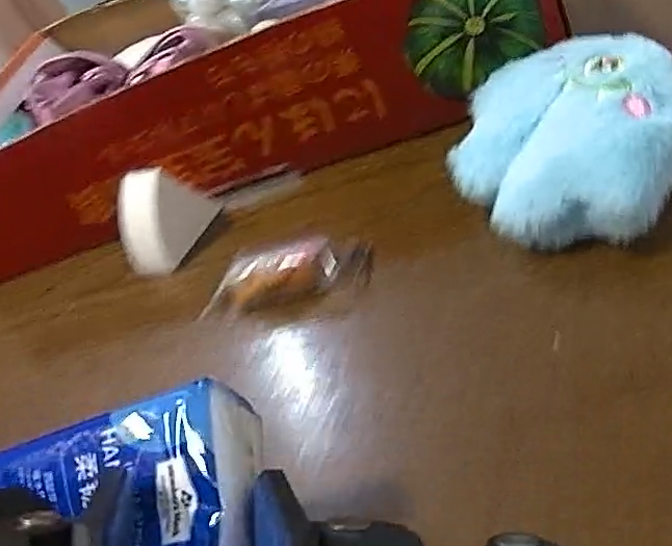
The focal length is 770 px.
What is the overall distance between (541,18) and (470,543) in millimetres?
205

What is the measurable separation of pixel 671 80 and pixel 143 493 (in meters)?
0.196

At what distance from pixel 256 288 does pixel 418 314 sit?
0.212 ft

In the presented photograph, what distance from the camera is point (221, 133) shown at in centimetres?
32.6

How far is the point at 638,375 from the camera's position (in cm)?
19.3

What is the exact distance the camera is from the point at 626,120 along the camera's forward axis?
219mm

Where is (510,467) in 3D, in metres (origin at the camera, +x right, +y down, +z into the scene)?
(0.045, 0.048, 0.188)

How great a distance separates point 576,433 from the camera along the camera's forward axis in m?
0.187

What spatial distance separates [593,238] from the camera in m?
0.238

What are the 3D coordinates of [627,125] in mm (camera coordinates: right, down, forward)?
(89, -44, 218)

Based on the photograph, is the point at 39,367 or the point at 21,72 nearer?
the point at 39,367

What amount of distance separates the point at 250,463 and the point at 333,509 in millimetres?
64

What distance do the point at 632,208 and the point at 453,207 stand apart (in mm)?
78

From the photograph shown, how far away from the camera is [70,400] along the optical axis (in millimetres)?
279

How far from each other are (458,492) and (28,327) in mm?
228

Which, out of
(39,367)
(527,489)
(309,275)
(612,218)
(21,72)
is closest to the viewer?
(527,489)

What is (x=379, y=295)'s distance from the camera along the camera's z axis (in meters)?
0.258

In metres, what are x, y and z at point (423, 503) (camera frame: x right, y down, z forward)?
(0.023, 0.058, 0.190)

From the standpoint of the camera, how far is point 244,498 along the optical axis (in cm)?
13.4

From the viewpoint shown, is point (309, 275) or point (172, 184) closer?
point (309, 275)

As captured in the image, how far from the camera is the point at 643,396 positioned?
0.615ft

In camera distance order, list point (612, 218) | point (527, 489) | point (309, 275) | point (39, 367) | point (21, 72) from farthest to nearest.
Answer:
point (21, 72)
point (39, 367)
point (309, 275)
point (612, 218)
point (527, 489)
